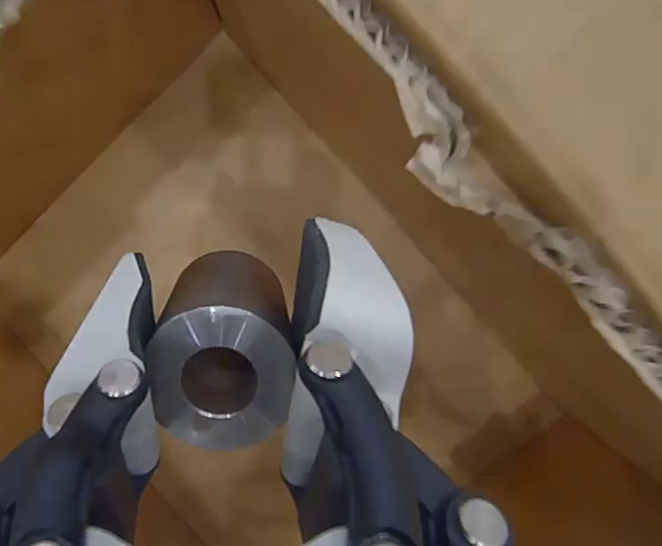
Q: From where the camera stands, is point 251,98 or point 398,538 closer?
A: point 398,538
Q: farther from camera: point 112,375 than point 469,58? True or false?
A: False.
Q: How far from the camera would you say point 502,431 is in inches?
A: Looks like 11.5 inches.
